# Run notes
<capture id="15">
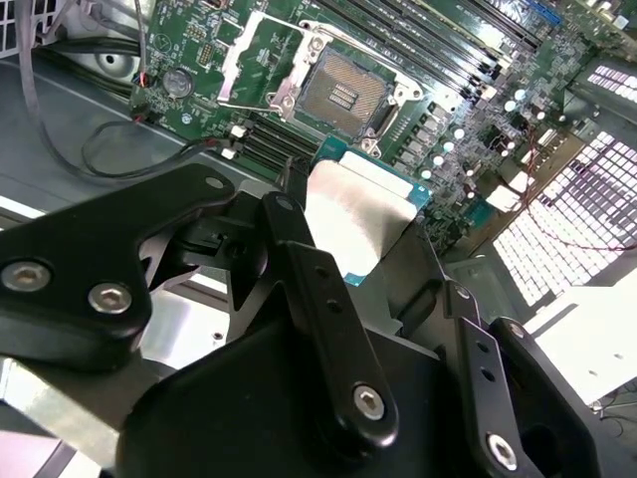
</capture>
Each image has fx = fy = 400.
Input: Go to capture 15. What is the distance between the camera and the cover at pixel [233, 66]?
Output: 9.3 in.
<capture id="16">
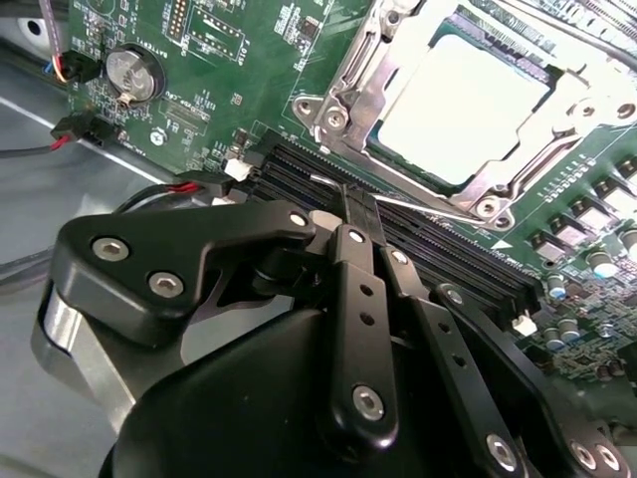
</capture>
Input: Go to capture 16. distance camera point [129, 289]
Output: 2.7 in.
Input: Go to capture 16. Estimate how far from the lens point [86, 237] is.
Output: 2.9 in.
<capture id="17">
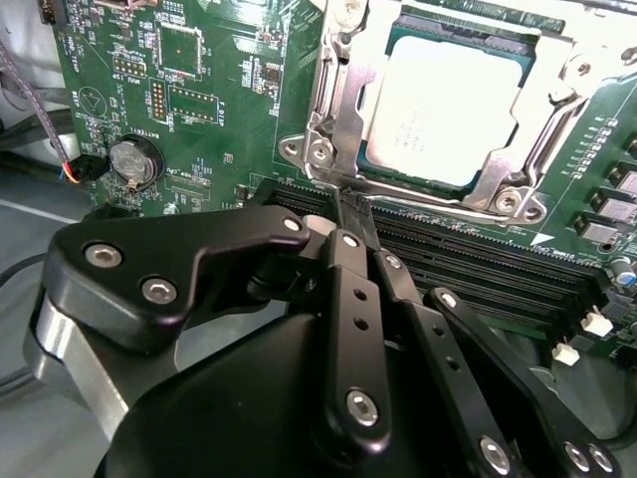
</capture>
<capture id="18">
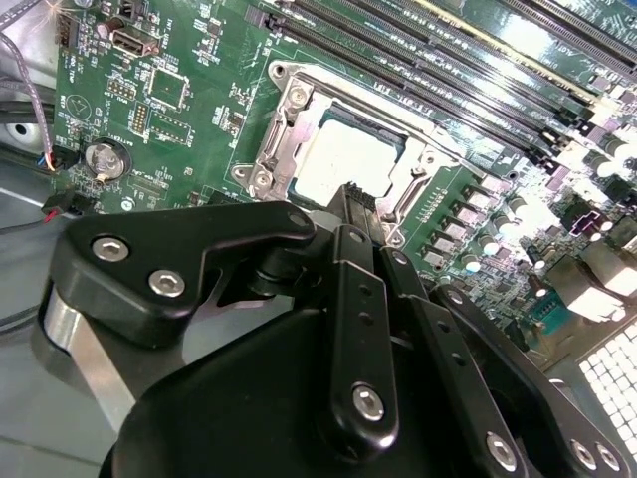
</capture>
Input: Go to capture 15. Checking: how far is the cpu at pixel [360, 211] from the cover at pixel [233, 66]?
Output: 5.7 in.
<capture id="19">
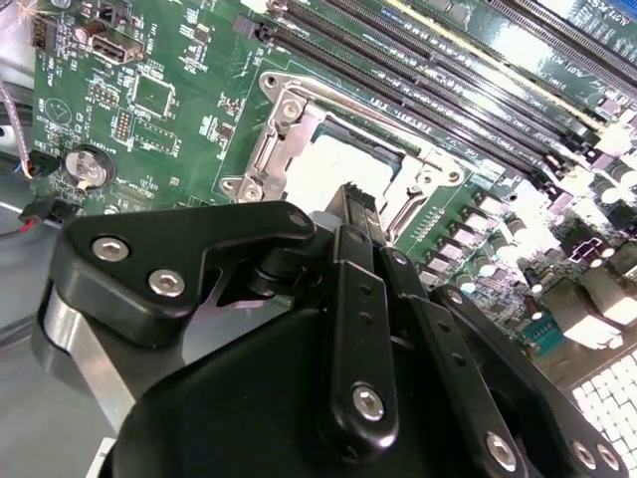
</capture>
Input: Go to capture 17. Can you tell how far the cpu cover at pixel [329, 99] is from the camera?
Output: 5.2 in.
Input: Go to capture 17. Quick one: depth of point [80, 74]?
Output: 6.0 in.
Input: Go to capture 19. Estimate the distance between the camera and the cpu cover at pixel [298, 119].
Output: 6.7 in.
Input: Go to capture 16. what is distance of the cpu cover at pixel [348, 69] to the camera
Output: 5.3 in.
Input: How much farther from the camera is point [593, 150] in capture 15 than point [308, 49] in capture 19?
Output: 4.7 in.
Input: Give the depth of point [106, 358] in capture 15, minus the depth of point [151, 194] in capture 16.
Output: -3.3 in.
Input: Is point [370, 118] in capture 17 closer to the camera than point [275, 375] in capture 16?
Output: No.
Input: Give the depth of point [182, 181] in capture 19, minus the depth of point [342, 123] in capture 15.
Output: -4.3 in.
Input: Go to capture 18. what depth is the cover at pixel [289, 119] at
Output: 7.4 in.
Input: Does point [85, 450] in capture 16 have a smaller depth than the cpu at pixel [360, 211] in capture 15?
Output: Yes.
